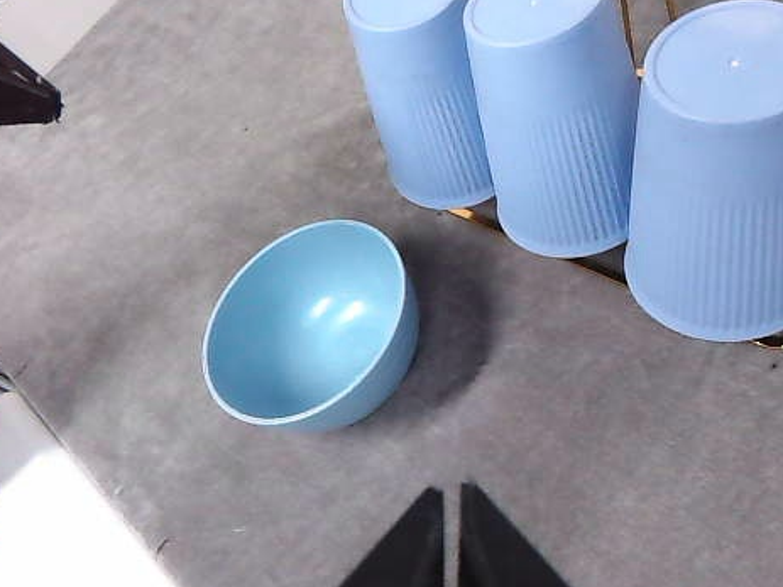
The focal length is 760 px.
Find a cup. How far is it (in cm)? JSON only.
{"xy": [729, 251], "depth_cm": 26.9}
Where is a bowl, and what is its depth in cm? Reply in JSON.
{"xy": [308, 344], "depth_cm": 43.9}
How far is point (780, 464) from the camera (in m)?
0.315
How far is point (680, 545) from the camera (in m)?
0.315
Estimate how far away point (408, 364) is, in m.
0.394
